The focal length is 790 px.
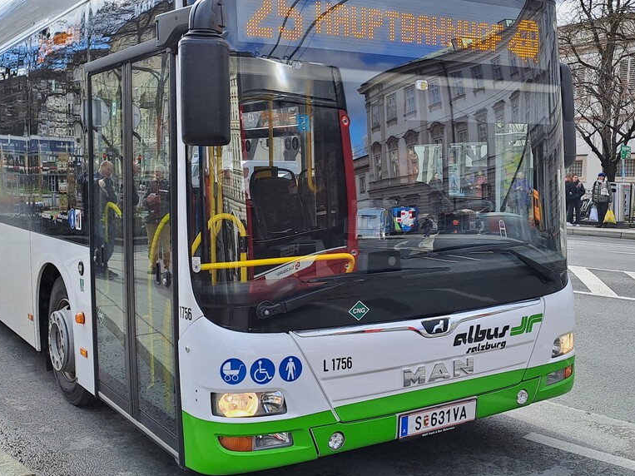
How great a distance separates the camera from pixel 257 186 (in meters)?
3.73

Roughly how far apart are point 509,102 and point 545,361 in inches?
60.8

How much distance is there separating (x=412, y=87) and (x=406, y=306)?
116 centimetres

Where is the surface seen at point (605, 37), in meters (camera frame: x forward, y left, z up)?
(27.45, -10.20, 7.09)

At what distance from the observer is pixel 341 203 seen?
392 centimetres

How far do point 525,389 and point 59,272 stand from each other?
3411 mm

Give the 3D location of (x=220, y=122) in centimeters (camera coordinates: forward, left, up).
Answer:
(348, 43, 51)

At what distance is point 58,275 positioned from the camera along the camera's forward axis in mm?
5949

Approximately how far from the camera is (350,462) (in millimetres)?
4807

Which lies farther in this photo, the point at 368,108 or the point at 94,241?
the point at 94,241

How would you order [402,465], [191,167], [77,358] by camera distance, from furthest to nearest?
[77,358]
[402,465]
[191,167]

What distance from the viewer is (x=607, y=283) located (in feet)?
38.9

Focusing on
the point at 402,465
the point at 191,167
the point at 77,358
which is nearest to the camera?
the point at 191,167

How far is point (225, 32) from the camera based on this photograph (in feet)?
12.0

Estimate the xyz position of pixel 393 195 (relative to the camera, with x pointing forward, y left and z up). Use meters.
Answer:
(4.04, -0.39, 0.22)

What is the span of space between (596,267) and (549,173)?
9.90 meters

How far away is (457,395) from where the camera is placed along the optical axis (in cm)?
428

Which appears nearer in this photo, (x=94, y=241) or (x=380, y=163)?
(x=380, y=163)

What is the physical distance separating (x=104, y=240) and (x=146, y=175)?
0.81m

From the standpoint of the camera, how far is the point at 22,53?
22.2 feet

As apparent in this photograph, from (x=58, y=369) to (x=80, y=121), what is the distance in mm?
1957

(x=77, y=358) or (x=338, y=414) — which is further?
(x=77, y=358)

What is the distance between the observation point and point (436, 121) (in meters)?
4.19
